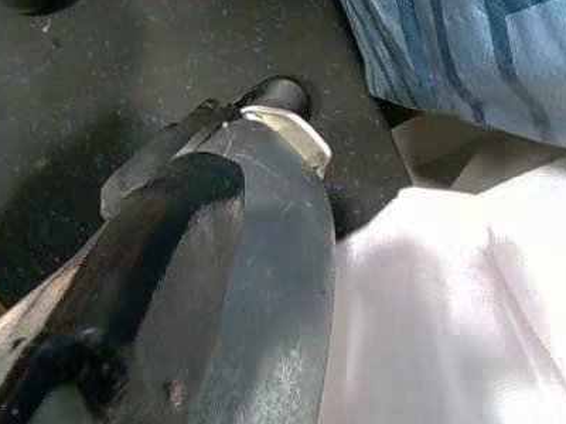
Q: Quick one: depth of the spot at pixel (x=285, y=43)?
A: 579 mm or so.
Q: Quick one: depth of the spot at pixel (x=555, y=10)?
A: 192 mm or so.
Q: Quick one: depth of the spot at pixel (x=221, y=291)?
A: 93 mm or so.
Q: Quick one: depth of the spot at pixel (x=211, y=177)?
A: 90 mm or so.
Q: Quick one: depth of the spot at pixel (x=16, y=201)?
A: 629 mm or so.
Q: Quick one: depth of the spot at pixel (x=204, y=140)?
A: 236 mm or so.
